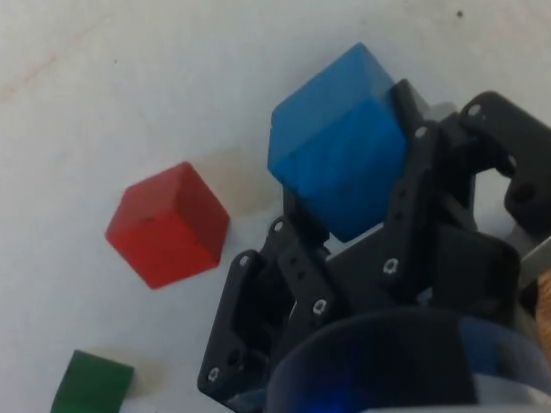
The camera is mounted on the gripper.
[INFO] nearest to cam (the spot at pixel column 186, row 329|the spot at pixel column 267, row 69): the spot at pixel column 267, row 69
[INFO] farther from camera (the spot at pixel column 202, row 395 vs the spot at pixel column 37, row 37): the spot at pixel column 202, row 395
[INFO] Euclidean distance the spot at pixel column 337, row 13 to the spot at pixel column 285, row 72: 41mm
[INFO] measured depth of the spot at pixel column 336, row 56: 321mm
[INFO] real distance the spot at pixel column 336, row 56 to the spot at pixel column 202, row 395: 318mm
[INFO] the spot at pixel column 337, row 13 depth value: 308mm
